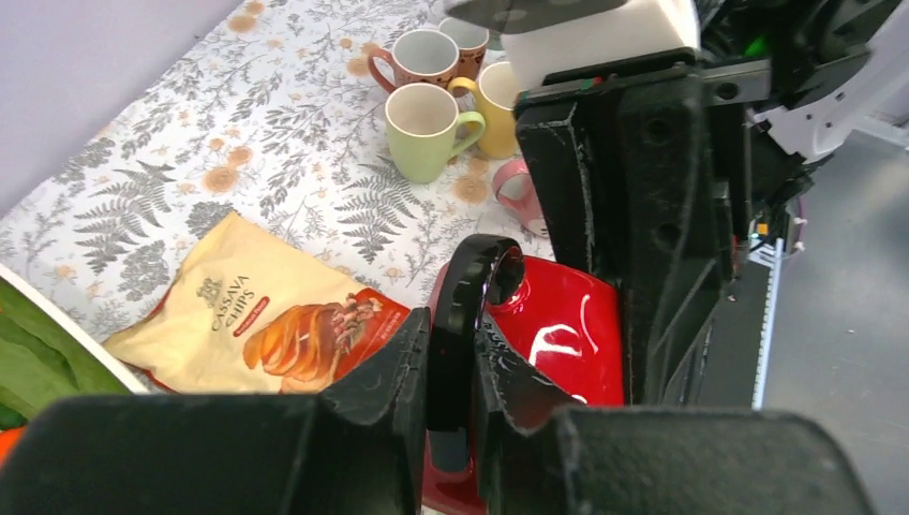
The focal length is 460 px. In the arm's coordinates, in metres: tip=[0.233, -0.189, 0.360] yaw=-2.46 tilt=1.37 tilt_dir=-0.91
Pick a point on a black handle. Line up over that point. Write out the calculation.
Black handle: pixel (468, 306)
Spot straight below the gripper: (449, 320)
Error right in the picture: about 0.005 m
Error up in the picture: about -0.004 m
Picture right, in the arm's axes = (cos(yaw), sin(yaw)) = (cos(-2.46), sin(-2.46)) = (-0.777, -0.630)
Picture up, in the arm's axes = (-sin(yaw), cos(yaw)) = (0.630, -0.777)
Move = error right * picture right + error up * picture up = 0.005 * (-0.777, -0.630) + (-0.004) * (0.630, -0.777) = (-0.006, 0.000) m
New position = tip + move = (0.233, -0.189) + (-0.006, 0.000) = (0.227, -0.189) m
Distance to move = sqrt((-0.006)^2 + 0.000^2) = 0.006 m
Already lined up (within 0.02 m)? 0.006 < 0.02, so yes
